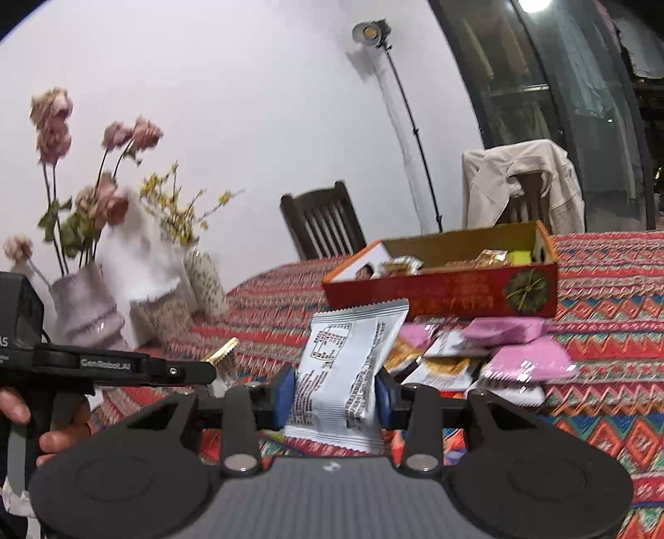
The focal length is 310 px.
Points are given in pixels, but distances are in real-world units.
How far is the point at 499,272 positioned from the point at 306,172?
1.002 m

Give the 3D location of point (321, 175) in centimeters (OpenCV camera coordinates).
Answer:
(-4.8, -51.9, 121.9)

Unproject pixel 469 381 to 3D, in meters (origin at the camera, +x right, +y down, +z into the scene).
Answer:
(0.116, 0.069, 0.238)

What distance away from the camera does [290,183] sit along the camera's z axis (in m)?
1.081

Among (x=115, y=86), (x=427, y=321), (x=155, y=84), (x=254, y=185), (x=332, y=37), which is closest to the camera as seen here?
(x=427, y=321)

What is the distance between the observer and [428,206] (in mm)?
1788

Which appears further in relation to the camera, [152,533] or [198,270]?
[198,270]

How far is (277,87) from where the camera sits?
1021mm

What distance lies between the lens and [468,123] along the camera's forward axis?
152.6 centimetres

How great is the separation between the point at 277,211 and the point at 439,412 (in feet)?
3.397

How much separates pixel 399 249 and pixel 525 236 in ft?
0.826

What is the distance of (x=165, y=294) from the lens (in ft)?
1.994

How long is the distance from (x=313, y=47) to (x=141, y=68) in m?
0.993

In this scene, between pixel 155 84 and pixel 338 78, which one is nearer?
pixel 155 84

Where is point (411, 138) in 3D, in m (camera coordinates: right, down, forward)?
(0.469, -0.974, 1.638)

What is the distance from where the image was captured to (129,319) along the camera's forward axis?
24.68 inches

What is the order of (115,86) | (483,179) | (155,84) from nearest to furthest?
(115,86)
(155,84)
(483,179)

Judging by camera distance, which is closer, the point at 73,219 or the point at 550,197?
the point at 73,219

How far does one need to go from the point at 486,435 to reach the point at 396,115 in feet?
6.397

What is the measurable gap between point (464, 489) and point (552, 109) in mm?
2247

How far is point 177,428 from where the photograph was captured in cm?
6.6

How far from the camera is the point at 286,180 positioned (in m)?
1.063

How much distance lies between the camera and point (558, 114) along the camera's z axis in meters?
1.243
